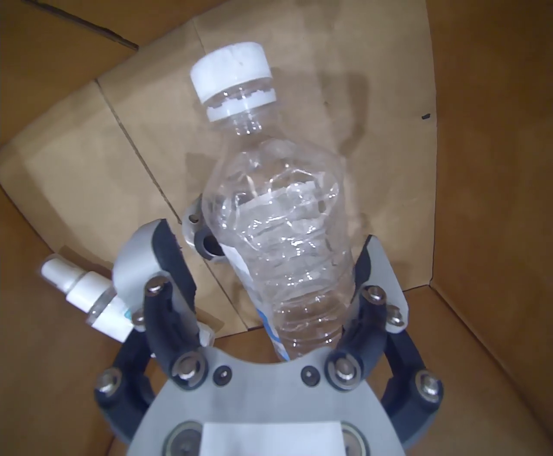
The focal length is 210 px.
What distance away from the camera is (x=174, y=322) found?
0.249ft

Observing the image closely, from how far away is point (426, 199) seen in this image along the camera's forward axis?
0.141m

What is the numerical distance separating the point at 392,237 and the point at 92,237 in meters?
0.227

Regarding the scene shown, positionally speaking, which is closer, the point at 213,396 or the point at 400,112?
the point at 213,396

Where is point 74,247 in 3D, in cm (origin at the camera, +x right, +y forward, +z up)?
(-15.0, 15.2, -1.4)

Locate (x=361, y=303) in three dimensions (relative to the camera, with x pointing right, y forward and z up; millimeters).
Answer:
(38, 82, -30)

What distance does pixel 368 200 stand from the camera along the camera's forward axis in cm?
14.2

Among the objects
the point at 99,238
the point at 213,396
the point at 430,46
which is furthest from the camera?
the point at 99,238

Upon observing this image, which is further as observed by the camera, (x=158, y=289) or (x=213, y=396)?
(x=158, y=289)

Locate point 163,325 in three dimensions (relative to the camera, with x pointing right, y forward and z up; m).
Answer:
(-0.037, 0.071, -0.034)

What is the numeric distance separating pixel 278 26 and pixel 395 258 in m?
0.172

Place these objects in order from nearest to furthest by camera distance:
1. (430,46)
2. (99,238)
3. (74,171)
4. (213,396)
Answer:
(213,396) < (430,46) < (74,171) < (99,238)

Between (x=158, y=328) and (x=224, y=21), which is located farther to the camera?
(x=224, y=21)

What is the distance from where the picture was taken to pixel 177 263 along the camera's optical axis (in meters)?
0.099

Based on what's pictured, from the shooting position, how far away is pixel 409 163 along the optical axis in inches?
5.12

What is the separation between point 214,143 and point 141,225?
0.260 ft

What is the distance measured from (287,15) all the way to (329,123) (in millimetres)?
56

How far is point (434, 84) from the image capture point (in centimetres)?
10.9

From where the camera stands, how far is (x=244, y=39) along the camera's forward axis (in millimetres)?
100

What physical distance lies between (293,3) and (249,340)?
23.2 centimetres

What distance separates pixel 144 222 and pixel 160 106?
0.252 ft

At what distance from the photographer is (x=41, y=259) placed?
0.150 meters

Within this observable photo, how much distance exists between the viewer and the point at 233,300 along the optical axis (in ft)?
0.594
